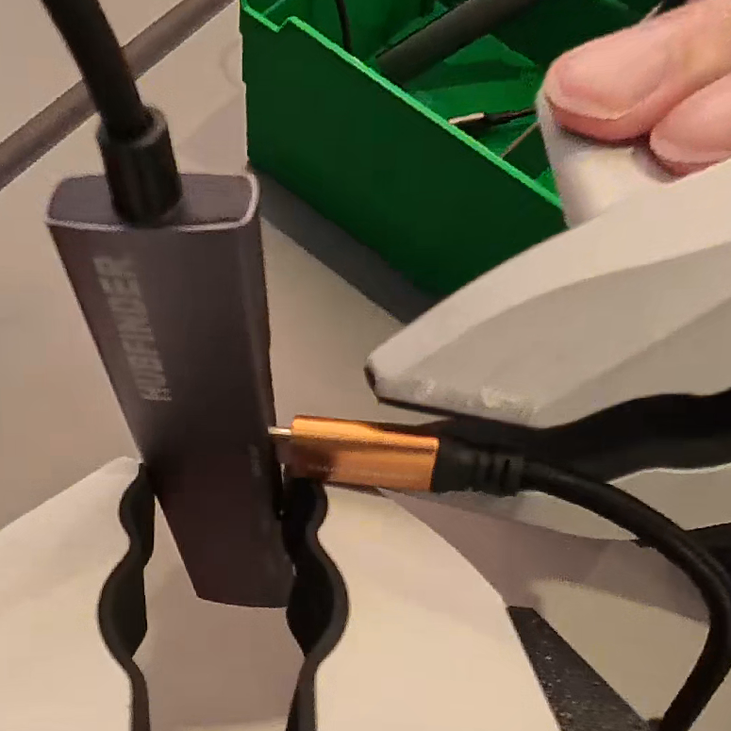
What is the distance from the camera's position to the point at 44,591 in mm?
85

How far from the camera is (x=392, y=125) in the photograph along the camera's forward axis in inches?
14.69

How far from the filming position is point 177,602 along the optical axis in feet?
1.04

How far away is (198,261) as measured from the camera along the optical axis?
0.275ft

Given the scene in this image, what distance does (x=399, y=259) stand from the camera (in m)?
0.44

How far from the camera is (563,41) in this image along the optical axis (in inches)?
20.84

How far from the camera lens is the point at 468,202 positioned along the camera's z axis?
374 millimetres

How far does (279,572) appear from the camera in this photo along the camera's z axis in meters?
0.13

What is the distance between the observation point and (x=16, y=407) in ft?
1.15
